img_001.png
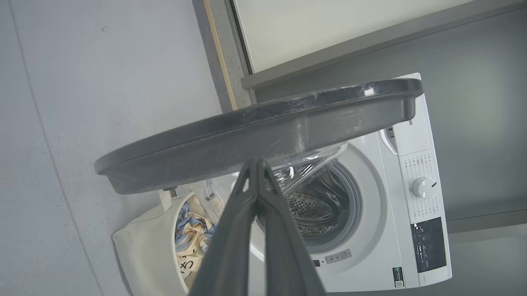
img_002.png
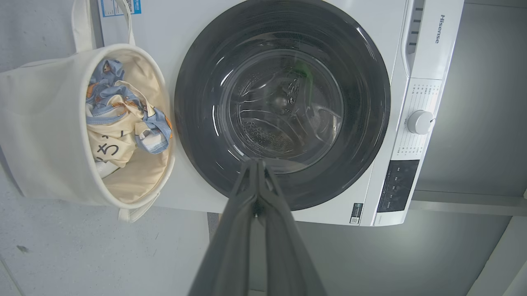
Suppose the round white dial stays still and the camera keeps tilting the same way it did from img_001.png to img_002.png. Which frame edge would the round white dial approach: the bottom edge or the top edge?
the top edge

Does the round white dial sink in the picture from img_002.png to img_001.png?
yes

